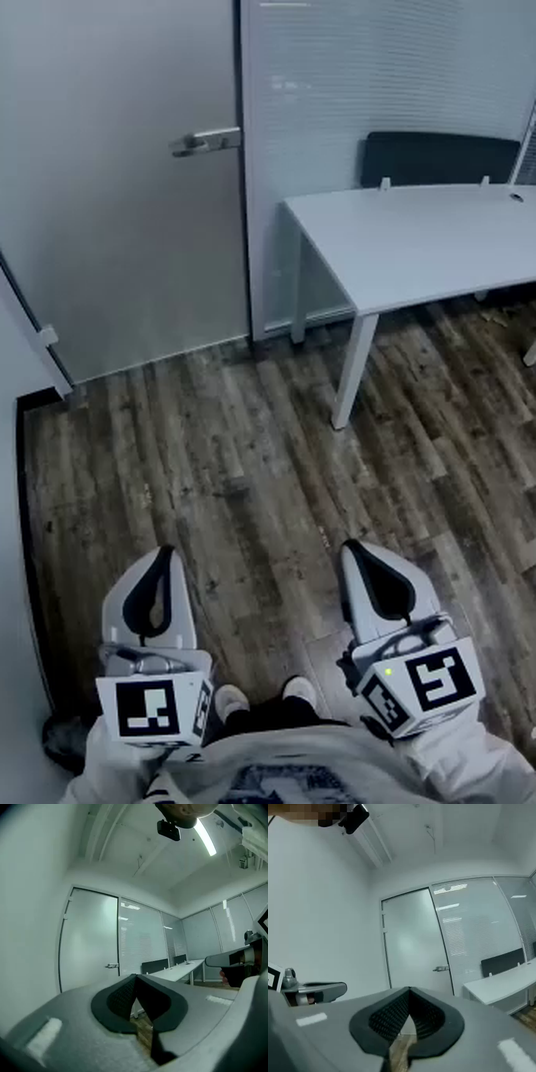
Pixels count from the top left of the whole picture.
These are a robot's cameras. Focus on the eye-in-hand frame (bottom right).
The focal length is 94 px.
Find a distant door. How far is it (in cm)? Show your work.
Location: (412, 940)
Edge pixels: (385, 951), (442, 939)
Apparent size = √((442 - 385)² + (951 - 939)²) = 58 px
Physical size ≈ 85.1 cm
Depth = focal length × physical size / apparent size = 94 × 85.1 / 58 = 137.9 cm
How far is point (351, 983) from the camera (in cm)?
96.0
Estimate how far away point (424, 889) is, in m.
1.44
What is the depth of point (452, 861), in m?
1.43
